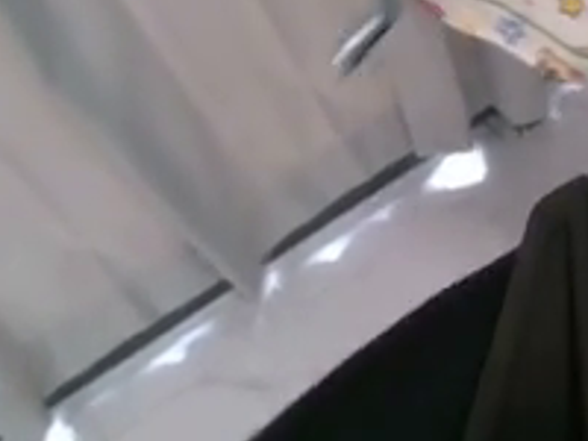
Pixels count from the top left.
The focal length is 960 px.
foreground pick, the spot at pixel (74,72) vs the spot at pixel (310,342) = spot at pixel (74,72)
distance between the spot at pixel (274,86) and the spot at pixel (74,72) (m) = 0.29
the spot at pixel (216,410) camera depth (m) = 1.56
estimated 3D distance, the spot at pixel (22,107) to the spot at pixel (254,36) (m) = 0.32
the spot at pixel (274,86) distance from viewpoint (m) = 1.48
